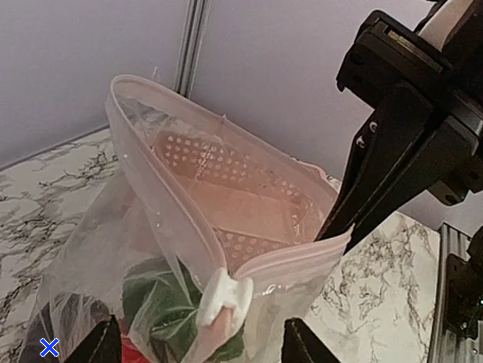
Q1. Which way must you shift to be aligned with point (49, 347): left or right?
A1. Left.

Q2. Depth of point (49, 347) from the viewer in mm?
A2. 313 mm.

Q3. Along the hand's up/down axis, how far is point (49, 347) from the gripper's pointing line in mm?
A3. Down 228 mm.

